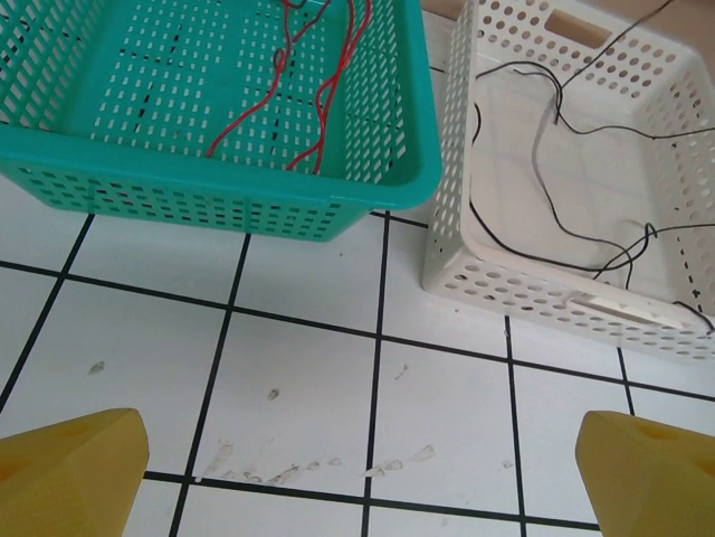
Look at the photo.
The gap between the jaw tips and the white basket at 492,281 is about 0.211 meters.
Seen from the wrist camera, the green basket at 225,168 is offset from the fingertips by 0.062 meters to the left.
Moving straight along its axis, the tool tip reaches the level of the green basket at 225,168 after 0.132 meters.
In the camera picture, the jaws need to travel toward the green basket at 225,168 by going up.
